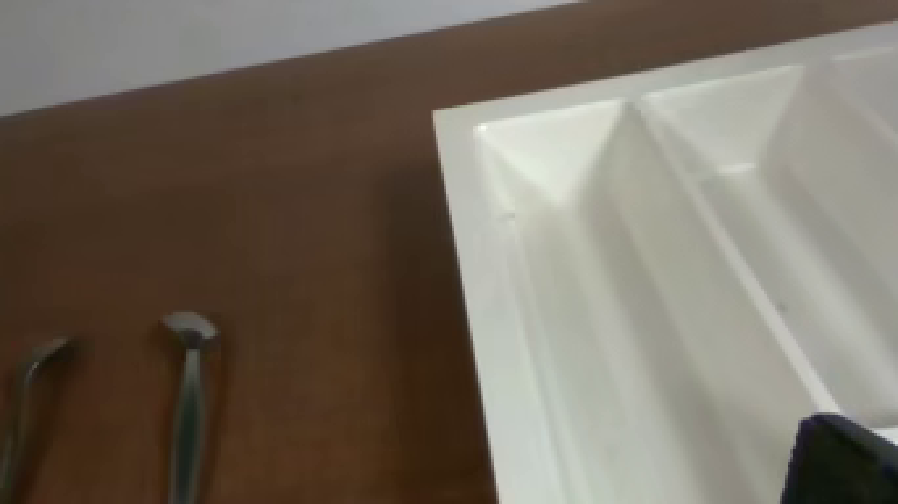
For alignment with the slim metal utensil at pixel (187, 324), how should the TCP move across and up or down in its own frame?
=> 9.3 centimeters to the left; 16.5 centimeters down
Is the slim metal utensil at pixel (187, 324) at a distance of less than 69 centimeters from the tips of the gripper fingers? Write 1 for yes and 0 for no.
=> 1
